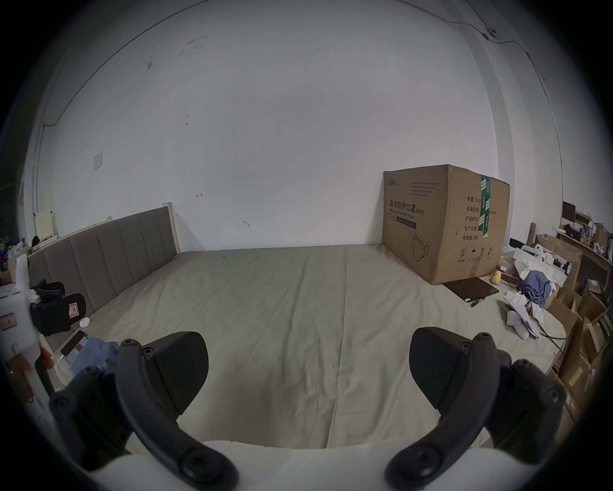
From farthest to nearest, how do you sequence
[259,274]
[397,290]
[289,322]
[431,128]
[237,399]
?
1. [431,128]
2. [259,274]
3. [397,290]
4. [289,322]
5. [237,399]

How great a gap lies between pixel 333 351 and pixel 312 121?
3.881 feet

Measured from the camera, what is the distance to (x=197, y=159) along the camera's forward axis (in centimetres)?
101.3

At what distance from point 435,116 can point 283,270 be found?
154.7 centimetres

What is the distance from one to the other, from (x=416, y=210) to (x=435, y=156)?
0.68 m

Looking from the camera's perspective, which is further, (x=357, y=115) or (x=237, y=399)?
(x=357, y=115)

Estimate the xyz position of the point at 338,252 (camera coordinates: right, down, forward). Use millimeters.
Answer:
(192, 40, 1063)

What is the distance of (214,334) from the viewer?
1.438 ft

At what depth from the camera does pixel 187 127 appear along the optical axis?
92.8 cm

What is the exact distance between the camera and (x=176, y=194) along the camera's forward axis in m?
1.08

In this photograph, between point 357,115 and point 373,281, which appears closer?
point 373,281

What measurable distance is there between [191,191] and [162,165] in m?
0.36

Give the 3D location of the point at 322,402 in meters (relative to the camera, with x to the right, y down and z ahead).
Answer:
(0.031, 0.299, 0.264)

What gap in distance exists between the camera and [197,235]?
1175mm

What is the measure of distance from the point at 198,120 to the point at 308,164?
86.1cm

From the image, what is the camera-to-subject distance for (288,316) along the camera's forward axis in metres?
0.53

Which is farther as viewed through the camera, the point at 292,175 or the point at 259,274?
the point at 292,175

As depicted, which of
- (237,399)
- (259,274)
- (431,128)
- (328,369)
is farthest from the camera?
(431,128)

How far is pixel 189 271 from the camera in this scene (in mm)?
843

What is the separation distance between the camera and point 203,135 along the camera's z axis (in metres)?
0.96

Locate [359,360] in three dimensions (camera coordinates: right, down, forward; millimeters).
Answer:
(126, 266, 359)

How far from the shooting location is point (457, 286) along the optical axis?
59.9 cm

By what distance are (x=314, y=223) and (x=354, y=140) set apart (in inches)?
23.92
